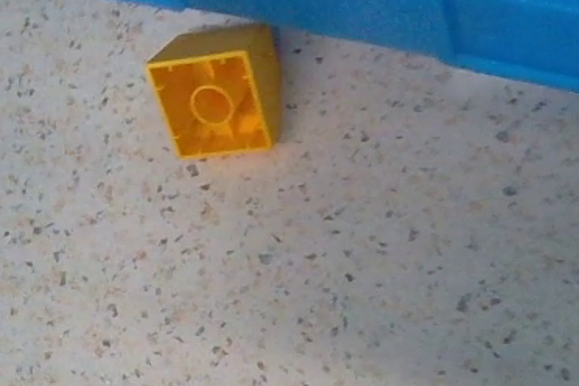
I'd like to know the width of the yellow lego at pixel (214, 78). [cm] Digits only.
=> 3.7
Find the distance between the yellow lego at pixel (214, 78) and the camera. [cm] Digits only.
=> 18.0
